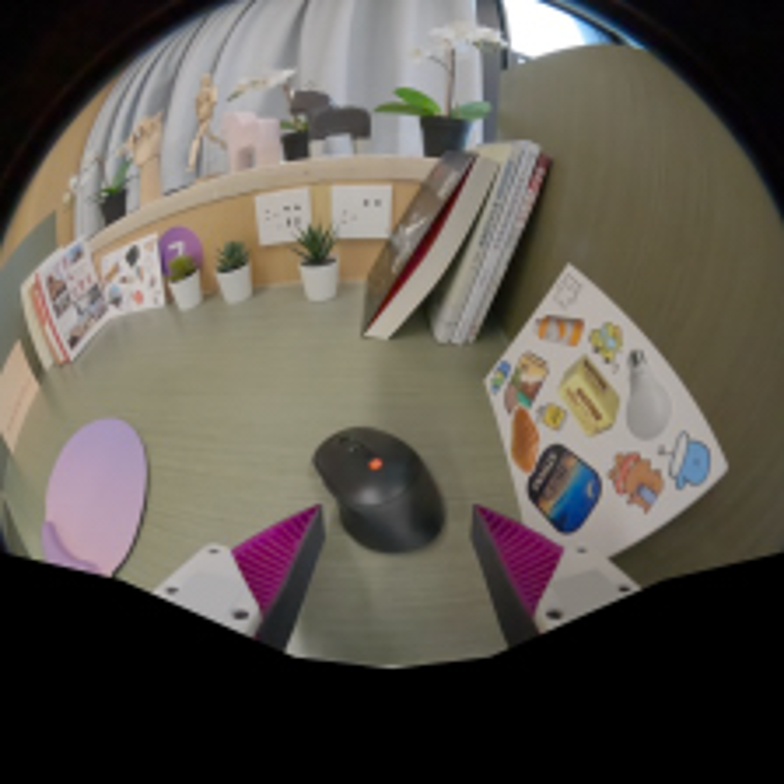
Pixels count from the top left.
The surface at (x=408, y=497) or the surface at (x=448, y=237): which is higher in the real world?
It's the surface at (x=448, y=237).

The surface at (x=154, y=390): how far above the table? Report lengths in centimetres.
Its height is 0.0 cm.

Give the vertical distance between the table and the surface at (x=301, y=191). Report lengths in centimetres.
It's 16.1 cm up.

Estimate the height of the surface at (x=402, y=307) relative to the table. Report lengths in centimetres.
It's 4.6 cm up.

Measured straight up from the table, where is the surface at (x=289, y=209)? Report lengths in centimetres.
Its height is 13.3 cm.

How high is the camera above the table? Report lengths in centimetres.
It's 21.1 cm up.

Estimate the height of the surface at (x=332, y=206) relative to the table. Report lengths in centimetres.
Its height is 13.1 cm.

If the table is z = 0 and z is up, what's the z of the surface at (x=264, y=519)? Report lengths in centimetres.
Its height is 0.0 cm.

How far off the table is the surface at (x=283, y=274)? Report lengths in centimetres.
Its height is 2.0 cm.

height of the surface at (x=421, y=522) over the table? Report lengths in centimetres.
It's 2.4 cm up.

